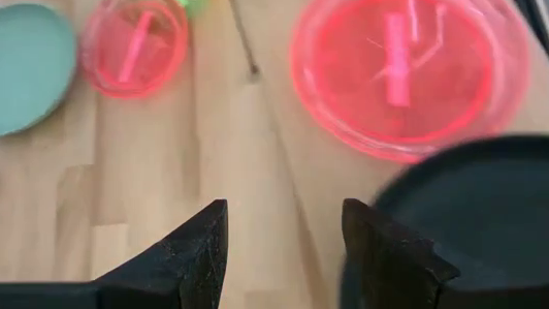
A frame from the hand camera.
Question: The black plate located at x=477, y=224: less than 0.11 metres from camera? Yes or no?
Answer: no

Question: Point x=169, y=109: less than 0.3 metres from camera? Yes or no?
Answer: no

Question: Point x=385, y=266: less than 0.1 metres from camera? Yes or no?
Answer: yes

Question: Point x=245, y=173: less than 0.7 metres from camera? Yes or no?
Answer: yes

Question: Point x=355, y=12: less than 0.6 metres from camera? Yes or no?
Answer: yes

